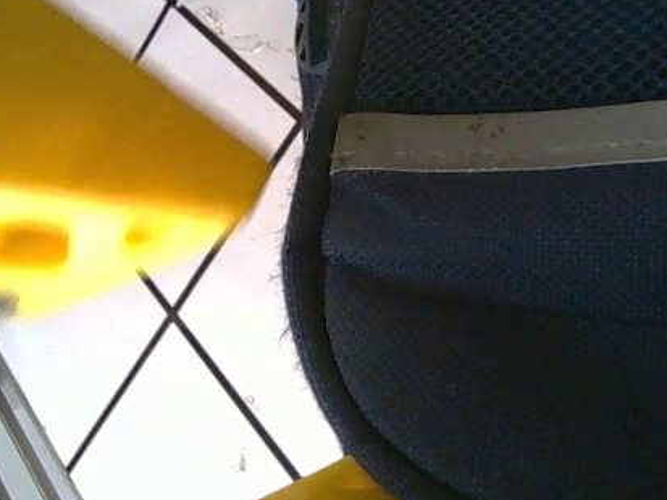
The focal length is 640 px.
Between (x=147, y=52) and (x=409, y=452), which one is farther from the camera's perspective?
(x=147, y=52)

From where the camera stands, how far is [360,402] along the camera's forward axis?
7.6 centimetres

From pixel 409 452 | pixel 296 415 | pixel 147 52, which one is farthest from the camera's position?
pixel 147 52

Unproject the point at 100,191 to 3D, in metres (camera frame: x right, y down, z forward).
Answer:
(-0.030, -0.008, 0.085)

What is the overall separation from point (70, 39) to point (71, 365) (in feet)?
0.789

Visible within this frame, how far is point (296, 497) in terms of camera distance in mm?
76

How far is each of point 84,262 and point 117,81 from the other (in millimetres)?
28

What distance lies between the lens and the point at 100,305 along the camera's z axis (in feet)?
0.996

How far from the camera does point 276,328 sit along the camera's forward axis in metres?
0.246

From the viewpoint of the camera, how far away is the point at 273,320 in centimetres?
24.7

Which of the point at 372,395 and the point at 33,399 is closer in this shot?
the point at 372,395

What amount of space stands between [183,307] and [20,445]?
130mm

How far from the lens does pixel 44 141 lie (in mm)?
88

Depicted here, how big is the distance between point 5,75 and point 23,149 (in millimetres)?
15

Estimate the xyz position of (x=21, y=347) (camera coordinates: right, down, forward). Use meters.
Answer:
(-0.156, 0.049, 0.334)

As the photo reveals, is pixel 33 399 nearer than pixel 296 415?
No

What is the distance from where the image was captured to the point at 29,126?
89 mm

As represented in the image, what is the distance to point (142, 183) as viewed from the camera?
88mm

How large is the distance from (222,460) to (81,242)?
0.612 feet

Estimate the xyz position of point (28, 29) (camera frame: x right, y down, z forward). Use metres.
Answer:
(-0.047, -0.034, 0.102)

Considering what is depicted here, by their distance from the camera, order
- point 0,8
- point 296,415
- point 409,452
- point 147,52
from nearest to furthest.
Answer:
point 409,452 → point 0,8 → point 296,415 → point 147,52

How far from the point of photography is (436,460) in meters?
0.068

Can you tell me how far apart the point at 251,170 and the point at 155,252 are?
0.018 m
